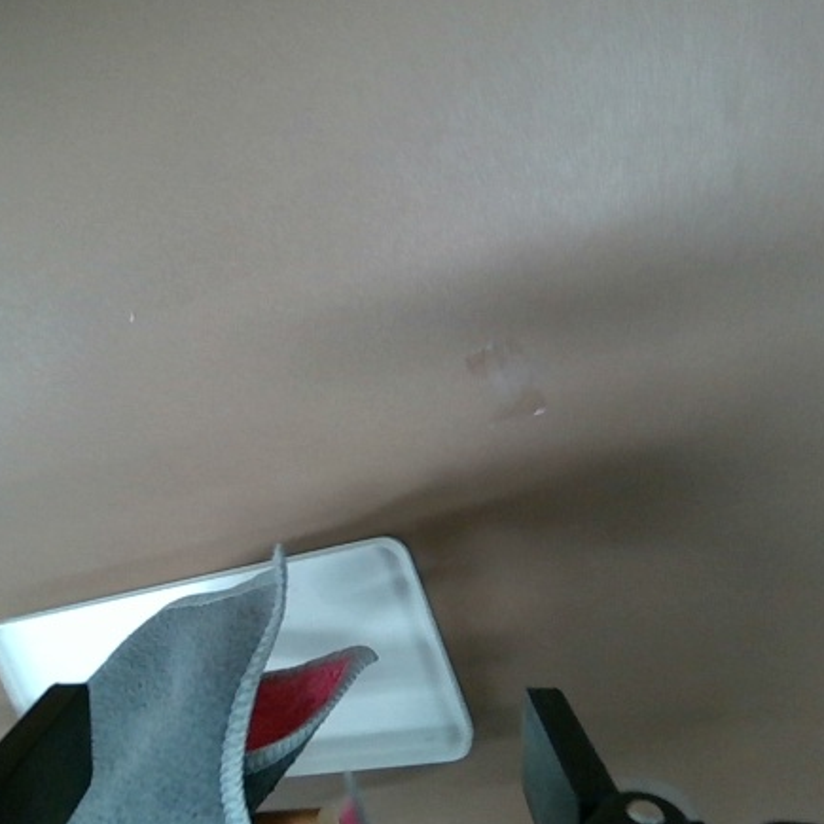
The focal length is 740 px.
Measured from the fingertips, the white tray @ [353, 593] is 0.15 m away.
